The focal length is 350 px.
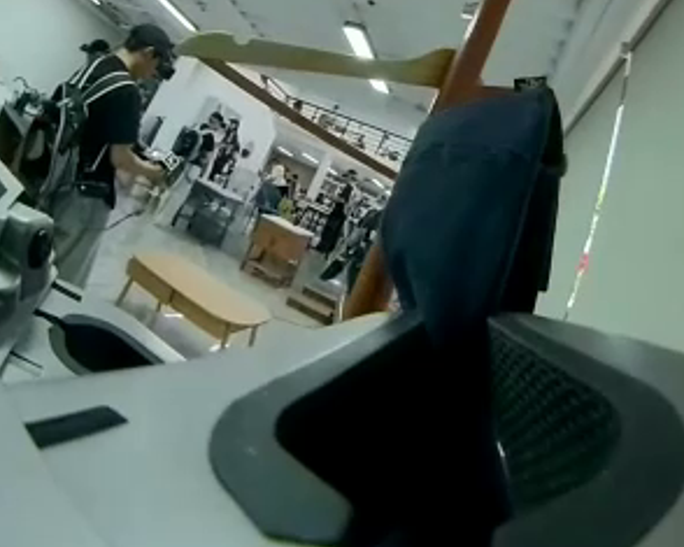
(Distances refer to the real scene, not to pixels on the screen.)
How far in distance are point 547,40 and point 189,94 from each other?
12.786ft

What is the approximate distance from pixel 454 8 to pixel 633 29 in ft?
4.763

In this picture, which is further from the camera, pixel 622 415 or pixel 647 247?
pixel 647 247

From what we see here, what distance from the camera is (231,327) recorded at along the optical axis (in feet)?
9.659

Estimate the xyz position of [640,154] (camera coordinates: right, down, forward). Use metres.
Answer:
(1.085, -0.365, 0.939)

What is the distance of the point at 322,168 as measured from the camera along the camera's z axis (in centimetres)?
398.3

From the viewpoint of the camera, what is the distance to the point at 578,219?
1626mm

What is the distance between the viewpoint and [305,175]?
13.529ft

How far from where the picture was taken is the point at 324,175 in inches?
158.23

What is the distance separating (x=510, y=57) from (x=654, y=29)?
1.588m

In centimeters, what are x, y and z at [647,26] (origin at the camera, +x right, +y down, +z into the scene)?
(139.0, -106.0, 93.3)

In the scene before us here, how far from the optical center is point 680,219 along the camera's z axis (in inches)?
25.31

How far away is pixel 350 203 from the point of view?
3.977m

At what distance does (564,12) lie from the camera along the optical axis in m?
1.482

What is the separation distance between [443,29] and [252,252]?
339.8cm

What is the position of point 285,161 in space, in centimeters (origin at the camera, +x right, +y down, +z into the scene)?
(-70.1, -125.3, 407.6)

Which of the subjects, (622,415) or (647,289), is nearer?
(622,415)

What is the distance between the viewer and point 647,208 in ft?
2.753

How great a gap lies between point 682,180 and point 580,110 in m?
1.799

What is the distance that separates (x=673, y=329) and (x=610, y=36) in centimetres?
163.9
